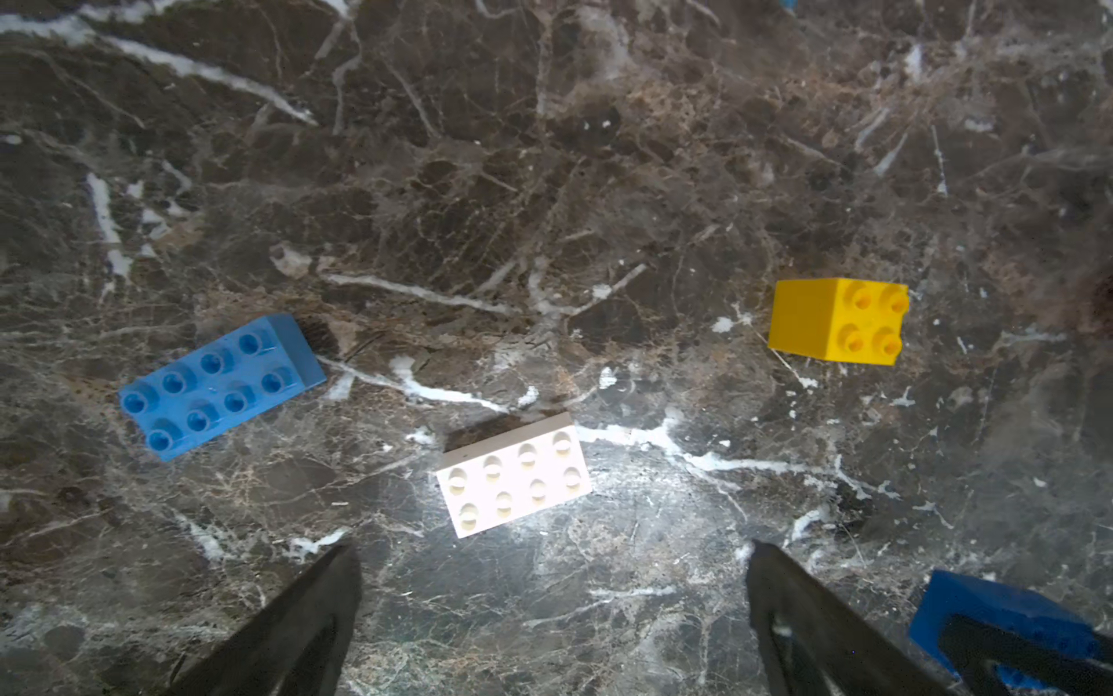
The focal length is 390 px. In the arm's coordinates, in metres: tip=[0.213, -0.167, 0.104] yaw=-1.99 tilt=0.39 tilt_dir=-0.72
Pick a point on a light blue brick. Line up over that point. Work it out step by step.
Light blue brick: pixel (219, 385)
Spot straight below the gripper: (531, 452)
Error right in the image ≈ -0.124 m
Error up in the image ≈ 0.031 m
Image right, in the arm's axes = (cos(yaw), sin(yaw)) = (cos(-1.99), sin(-1.99)) = (-0.407, -0.913)
Image up, in the arm's axes = (-sin(yaw), cos(yaw)) = (0.913, -0.407)
Move = error right * image right + error up * image up = -0.124 * (-0.407, -0.913) + 0.031 * (0.913, -0.407) = (0.079, 0.101) m
Goal = tip + move = (0.213, -0.167) + (0.079, 0.101) = (0.292, -0.066) m
Length of the move = sqrt(0.079^2 + 0.101^2) = 0.128 m
Already lined up (within 0.02 m)? 0.128 >= 0.02, so no
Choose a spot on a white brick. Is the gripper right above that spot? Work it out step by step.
White brick: pixel (513, 472)
Spot straight below the gripper: (531, 452)
Error right in the image ≈ -0.008 m
Error up in the image ≈ -0.009 m
Image right, in the arm's axes = (cos(yaw), sin(yaw)) = (cos(-1.99), sin(-1.99)) = (-0.407, -0.913)
Image up, in the arm's axes = (-sin(yaw), cos(yaw)) = (0.913, -0.407)
Move = error right * image right + error up * image up = -0.008 * (-0.407, -0.913) + (-0.009) * (0.913, -0.407) = (-0.005, 0.011) m
Goal = tip + move = (0.213, -0.167) + (-0.005, 0.011) = (0.208, -0.156) m
Length of the move = sqrt((-0.005)^2 + 0.011^2) = 0.012 m
Lined up (within 0.02 m)? 0.012 < 0.02, so yes
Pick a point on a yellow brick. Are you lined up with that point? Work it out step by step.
Yellow brick: pixel (839, 319)
Spot straight below the gripper: (531, 452)
Error right in the image ≈ 0.124 m
Error up in the image ≈ 0.054 m
Image right, in the arm's axes = (cos(yaw), sin(yaw)) = (cos(-1.99), sin(-1.99)) = (-0.407, -0.913)
Image up, in the arm's axes = (-sin(yaw), cos(yaw)) = (0.913, -0.407)
Move = error right * image right + error up * image up = 0.124 * (-0.407, -0.913) + 0.054 * (0.913, -0.407) = (-0.001, -0.135) m
Goal = tip + move = (0.213, -0.167) + (-0.001, -0.135) = (0.212, -0.302) m
Length of the move = sqrt((-0.001)^2 + (-0.135)^2) = 0.135 m
Lined up (within 0.02 m)? 0.135 >= 0.02, so no
